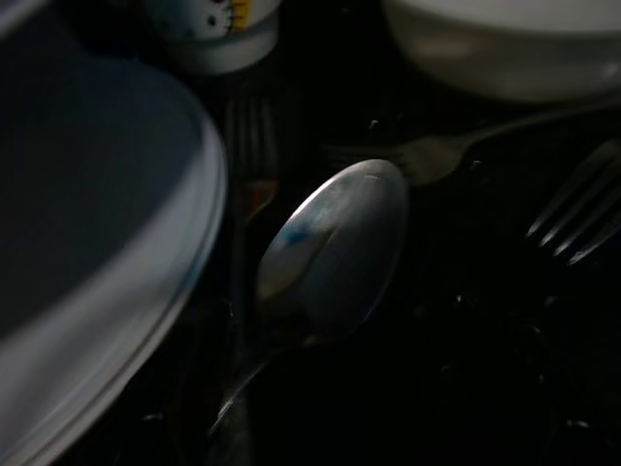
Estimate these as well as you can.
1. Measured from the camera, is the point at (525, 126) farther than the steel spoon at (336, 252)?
Yes.
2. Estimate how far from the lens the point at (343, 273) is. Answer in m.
About 0.124 m.
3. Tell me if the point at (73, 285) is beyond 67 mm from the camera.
Yes.
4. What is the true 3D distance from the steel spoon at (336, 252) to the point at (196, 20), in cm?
About 14.2 cm.
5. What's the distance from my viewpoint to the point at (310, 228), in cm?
About 12.7 cm.
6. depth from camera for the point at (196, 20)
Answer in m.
About 0.189 m.
